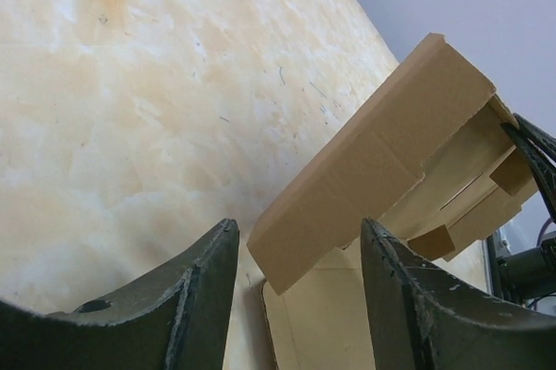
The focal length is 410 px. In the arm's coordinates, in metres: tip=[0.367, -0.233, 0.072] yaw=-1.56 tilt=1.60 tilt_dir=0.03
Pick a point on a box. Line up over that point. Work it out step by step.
Box: pixel (419, 167)
Where the gripper would land: (204, 283)
Error right in the image ~ 0.037 m
Error up in the image ~ 0.031 m
Image right, in the arm's axes = (cos(yaw), sin(yaw)) = (cos(-1.56), sin(-1.56)) = (0.011, -1.000)
Image up, in the arm's axes = (-sin(yaw), cos(yaw)) = (1.000, 0.011)
Move = error right * image right + error up * image up = 0.037 * (0.011, -1.000) + 0.031 * (1.000, 0.011) = (0.031, -0.037) m
New position = tip + move = (0.367, -0.233) + (0.031, -0.037) = (0.398, -0.270) m
Distance to move = sqrt(0.031**2 + (-0.037)**2) = 0.048 m
Lined up before the move (within 0.02 m)? 0.048 >= 0.02, so no
